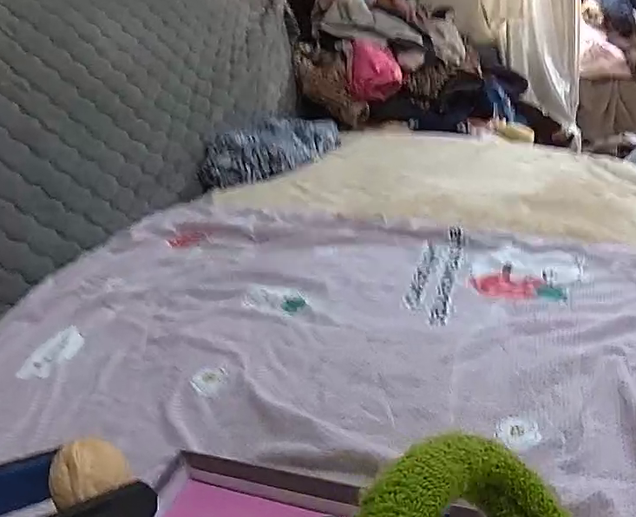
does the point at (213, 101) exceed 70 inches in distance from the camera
Nope.
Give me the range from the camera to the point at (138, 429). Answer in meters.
0.424 meters.
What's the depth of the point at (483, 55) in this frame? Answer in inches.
83.6 inches.
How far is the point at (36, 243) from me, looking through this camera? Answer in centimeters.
79.3 centimeters.
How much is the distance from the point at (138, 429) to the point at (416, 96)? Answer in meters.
1.468 meters.
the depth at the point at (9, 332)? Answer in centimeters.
58.2 centimeters.
